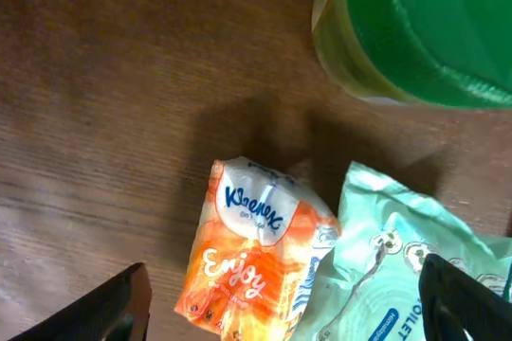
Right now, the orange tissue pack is 33 millimetres from the gripper tips.
